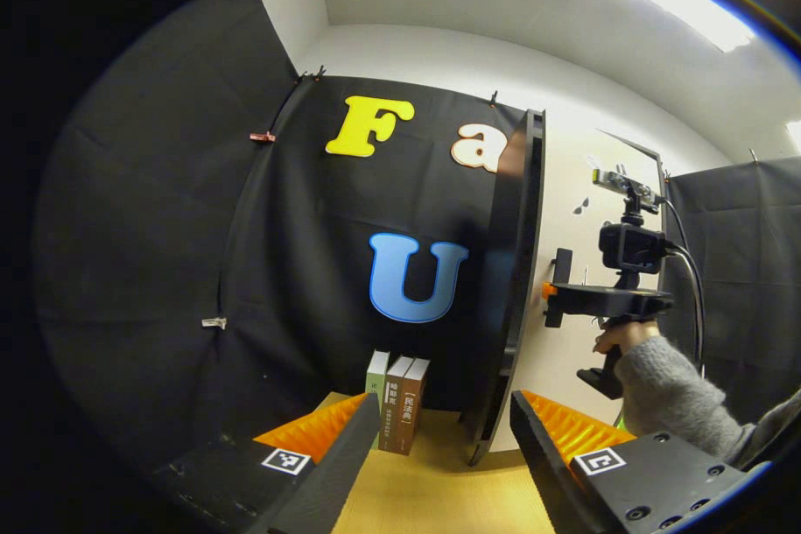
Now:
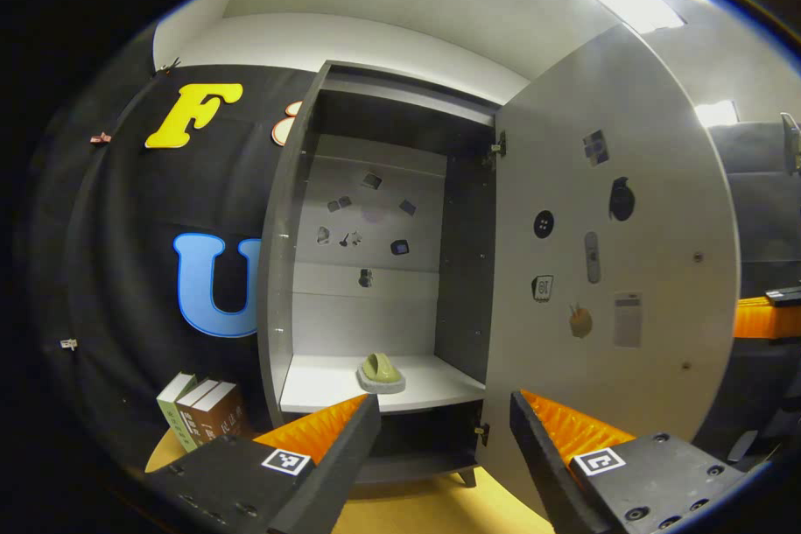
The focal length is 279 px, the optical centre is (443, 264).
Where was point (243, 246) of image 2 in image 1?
[435, 247]
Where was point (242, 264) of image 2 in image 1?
[432, 263]
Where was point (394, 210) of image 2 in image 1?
hidden
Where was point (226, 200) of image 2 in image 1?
[419, 207]
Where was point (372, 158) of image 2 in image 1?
hidden
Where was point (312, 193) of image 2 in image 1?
hidden
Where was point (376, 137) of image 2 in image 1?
hidden
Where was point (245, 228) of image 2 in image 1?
[438, 233]
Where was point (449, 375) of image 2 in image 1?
hidden
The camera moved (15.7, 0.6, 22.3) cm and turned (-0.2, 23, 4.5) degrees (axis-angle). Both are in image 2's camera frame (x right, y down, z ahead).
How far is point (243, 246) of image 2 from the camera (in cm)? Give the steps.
Same point in image 1: (435, 247)
Lens distortion: too large to triangulate
Depth ≈ 63.1 cm
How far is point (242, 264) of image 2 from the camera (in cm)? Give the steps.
Same point in image 1: (432, 263)
Lens distortion: too large to triangulate
Depth ≈ 62.6 cm
